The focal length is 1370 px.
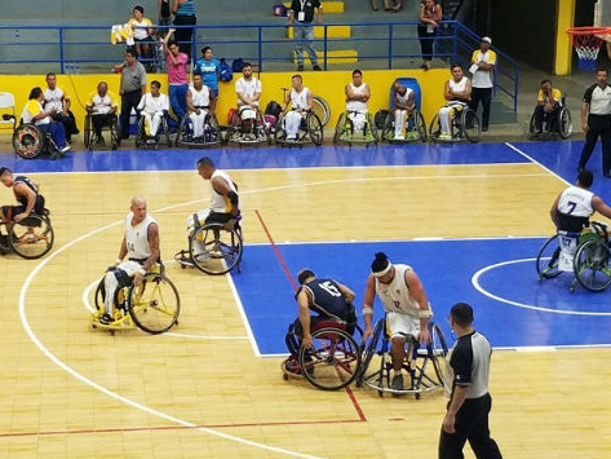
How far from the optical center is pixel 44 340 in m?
15.9

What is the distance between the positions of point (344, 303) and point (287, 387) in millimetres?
1092

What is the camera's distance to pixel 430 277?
18450 millimetres

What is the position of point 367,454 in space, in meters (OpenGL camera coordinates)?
(0.58, -2.11, -12.84)

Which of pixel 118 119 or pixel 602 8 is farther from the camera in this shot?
pixel 118 119

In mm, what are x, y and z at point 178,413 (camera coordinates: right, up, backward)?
(-1280, -1855, -13816)

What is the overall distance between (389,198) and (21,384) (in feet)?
31.8

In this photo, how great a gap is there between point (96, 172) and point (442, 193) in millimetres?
6297

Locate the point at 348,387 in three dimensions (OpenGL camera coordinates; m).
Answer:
(0.45, -1.68, -14.55)

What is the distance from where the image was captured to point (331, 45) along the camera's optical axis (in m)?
31.5

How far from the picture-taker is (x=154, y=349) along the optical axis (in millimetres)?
15638

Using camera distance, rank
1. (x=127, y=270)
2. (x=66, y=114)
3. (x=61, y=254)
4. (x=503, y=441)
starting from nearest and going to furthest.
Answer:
(x=503, y=441) < (x=127, y=270) < (x=61, y=254) < (x=66, y=114)

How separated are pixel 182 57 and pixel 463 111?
5724 millimetres

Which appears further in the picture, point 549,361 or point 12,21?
point 12,21

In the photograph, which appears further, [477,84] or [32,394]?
[477,84]

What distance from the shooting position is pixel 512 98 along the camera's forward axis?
32.3 metres

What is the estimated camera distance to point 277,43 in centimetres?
3162

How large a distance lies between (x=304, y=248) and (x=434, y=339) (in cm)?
431

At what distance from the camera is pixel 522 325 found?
1662 cm

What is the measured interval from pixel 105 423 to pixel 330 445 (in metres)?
2.27

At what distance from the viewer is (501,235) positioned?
20.6m

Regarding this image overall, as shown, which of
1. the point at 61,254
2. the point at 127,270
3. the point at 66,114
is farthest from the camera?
the point at 66,114

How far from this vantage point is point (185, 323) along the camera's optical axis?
54.2ft
